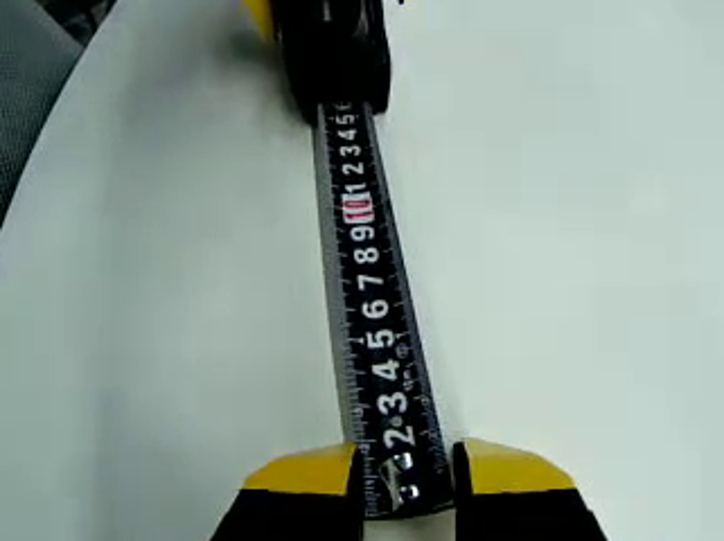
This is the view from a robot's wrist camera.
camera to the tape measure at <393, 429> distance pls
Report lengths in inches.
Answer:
About 4.8 in.
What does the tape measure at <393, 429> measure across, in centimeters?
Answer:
About 2.5 cm.
